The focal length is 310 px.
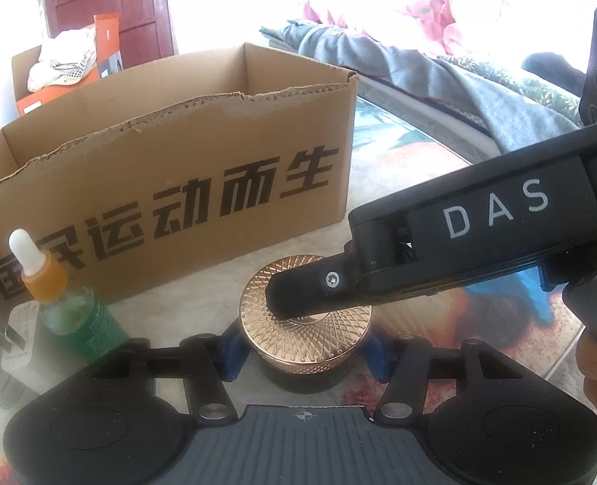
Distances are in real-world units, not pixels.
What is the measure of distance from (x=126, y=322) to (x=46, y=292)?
7.4 cm

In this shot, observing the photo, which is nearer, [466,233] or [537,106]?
[466,233]

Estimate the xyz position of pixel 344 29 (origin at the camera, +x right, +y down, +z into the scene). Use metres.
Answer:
(0.120, -0.577, 0.683)

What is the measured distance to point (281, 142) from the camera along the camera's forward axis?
15.9cm

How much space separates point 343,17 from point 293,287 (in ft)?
3.11

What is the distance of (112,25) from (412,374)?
62.43 inches

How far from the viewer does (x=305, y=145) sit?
0.17 metres

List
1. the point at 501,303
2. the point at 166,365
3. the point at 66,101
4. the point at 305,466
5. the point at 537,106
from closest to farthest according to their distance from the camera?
the point at 305,466, the point at 166,365, the point at 501,303, the point at 66,101, the point at 537,106

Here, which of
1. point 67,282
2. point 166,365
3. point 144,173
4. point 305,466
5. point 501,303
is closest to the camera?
point 305,466

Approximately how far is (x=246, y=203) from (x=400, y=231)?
128 millimetres

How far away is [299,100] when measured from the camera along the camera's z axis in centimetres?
14.6

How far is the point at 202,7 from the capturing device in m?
1.40

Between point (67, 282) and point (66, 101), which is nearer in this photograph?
point (67, 282)

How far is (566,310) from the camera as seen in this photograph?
0.16 m

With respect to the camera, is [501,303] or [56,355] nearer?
[56,355]

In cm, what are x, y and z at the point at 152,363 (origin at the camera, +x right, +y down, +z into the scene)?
(-4.4, 3.6, 8.0)

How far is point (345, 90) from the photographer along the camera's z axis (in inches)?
6.02

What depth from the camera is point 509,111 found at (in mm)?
309

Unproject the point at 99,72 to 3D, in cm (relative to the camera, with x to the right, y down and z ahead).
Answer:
(-76.2, -65.1, 86.1)

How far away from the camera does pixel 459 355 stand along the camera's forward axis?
0.266ft

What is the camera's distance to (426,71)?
16.49 inches

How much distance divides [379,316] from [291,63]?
0.638ft

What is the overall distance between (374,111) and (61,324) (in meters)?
0.44
